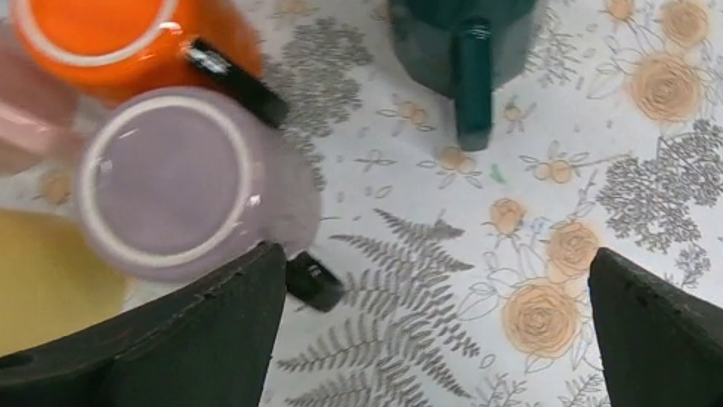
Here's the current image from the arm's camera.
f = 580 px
Q1. how much further forward from fingertips to the orange mug at (119, 12)
(Unit: cm) Number only.
A1. 13.5

Q2. What left-right shift would put the TCP in line with the handle at (473, 67)? (Unit: cm) Number only. Count right as positive.
A2. 1.5

Q3. Which way should the end effector shift to line up with the orange mug at (119, 12), left or right?
A3. left

